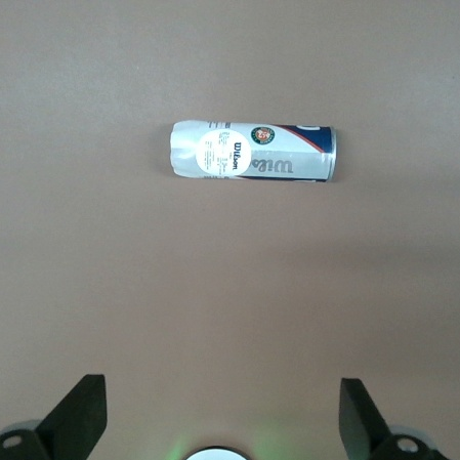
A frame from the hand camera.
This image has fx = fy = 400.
### How wide is the can where the fingers would close on it?
A. 12.2 cm
B. 4.1 cm
C. 7.1 cm
C

### length the can please
A. 10.6 cm
B. 21.0 cm
B

